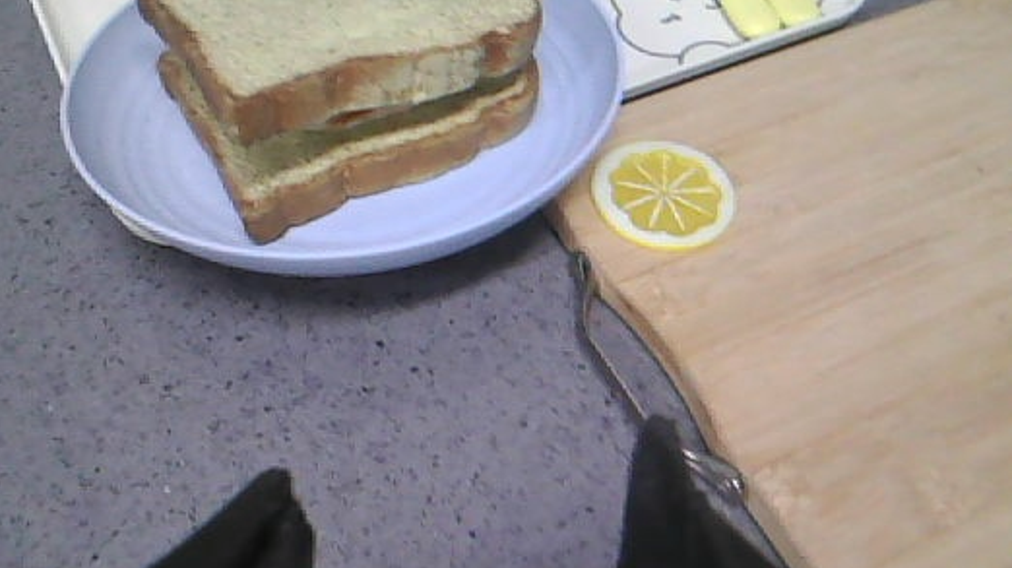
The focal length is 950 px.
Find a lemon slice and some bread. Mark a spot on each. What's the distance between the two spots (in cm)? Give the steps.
Lemon slice: pixel (665, 194), depth ≈ 38.6 cm
Bread: pixel (336, 12), depth ≈ 35.8 cm
Gap across the image ≈ 14.4 cm
Depth gap = 38.6 − 35.8 = 2.8 cm
Distance = √(gap across the image² + depth gap²) = √(14.4² + 2.8²) = 14.7 cm
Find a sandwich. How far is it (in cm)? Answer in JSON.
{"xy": [347, 90], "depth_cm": 33.6}
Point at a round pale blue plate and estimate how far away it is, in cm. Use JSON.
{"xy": [134, 138], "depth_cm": 39.6}
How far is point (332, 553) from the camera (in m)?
0.316
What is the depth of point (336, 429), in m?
0.342
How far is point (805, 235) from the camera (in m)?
0.381
